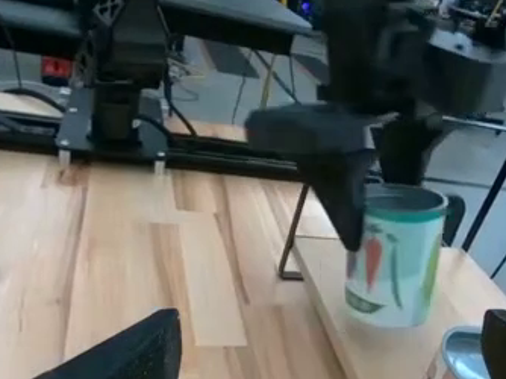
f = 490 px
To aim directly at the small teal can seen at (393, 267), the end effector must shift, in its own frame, down.
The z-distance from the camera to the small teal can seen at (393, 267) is 13in.
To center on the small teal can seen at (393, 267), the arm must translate right.
